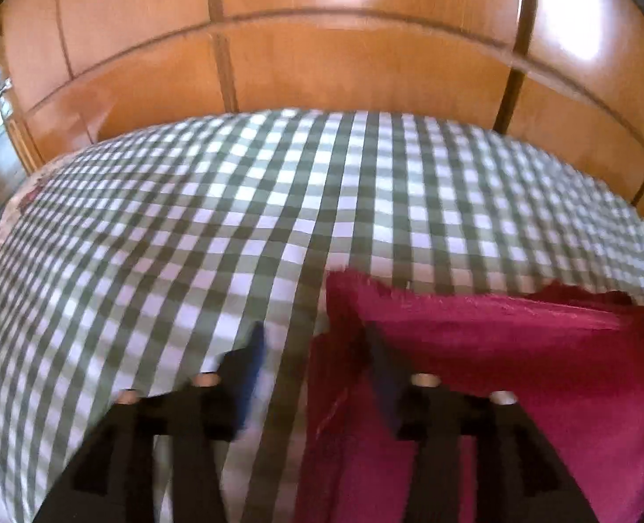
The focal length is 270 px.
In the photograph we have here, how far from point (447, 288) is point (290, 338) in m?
0.109

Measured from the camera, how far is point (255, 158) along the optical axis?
9.99 inches

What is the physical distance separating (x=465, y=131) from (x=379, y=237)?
0.216 m

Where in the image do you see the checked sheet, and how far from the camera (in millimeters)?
[140, 255], 186 millimeters

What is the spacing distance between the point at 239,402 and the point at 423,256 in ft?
0.517

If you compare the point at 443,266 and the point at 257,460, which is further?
the point at 443,266

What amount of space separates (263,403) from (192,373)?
0.151 feet

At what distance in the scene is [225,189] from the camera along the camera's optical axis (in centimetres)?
23.0

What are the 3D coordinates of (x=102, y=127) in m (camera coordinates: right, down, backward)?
(-0.454, -0.281, -0.373)

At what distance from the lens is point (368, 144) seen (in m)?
0.262

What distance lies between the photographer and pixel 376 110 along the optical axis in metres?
0.320

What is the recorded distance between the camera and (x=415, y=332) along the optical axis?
0.433 feet

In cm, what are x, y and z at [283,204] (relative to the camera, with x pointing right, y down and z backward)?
(-3.1, -4.7, -21.9)

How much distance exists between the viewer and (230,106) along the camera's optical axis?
0.347 meters

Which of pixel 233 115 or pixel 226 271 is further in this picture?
pixel 233 115

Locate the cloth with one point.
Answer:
(514,365)

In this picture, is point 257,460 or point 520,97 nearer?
point 257,460

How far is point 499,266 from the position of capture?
17.9 centimetres

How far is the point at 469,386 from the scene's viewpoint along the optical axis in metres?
0.122
